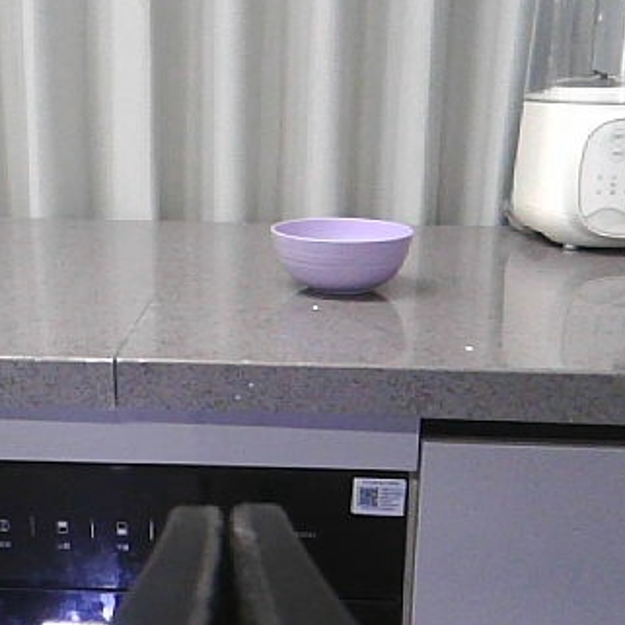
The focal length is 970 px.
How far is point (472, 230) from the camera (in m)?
1.266
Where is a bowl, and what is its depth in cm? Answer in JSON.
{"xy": [331, 254], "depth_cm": 86.3}
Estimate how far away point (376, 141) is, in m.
1.314
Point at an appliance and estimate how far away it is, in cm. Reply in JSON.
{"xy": [616, 152], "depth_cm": 105.8}
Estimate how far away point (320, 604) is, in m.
0.092
